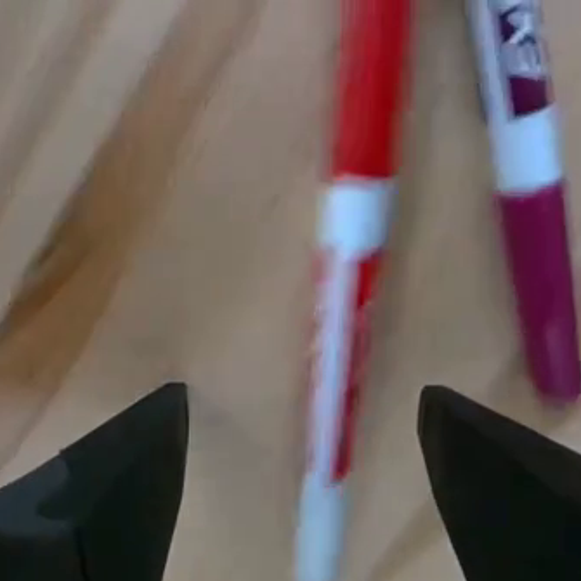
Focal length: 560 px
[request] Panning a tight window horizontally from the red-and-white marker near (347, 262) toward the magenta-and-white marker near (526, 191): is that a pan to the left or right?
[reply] Right.
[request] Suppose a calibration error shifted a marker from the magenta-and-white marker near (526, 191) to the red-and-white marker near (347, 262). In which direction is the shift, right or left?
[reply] Left.
